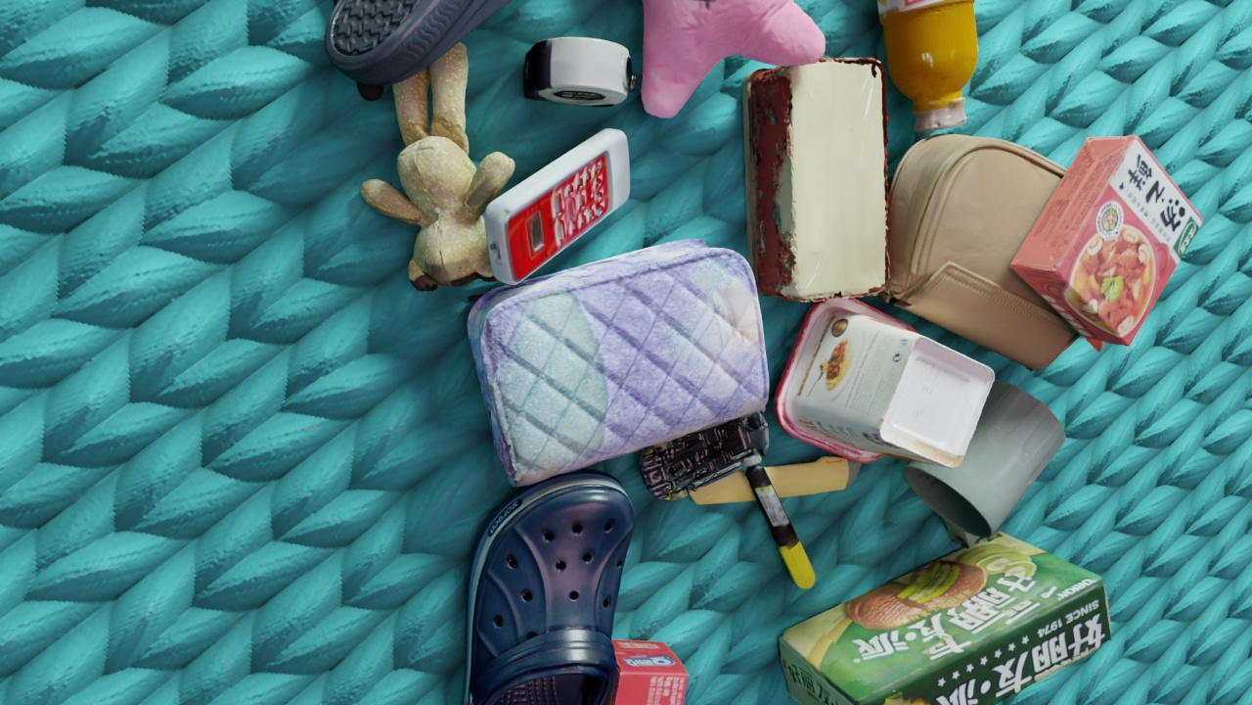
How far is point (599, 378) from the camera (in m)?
0.574
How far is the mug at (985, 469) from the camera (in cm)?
74.7
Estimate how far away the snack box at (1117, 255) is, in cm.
65.2
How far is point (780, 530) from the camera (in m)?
0.698
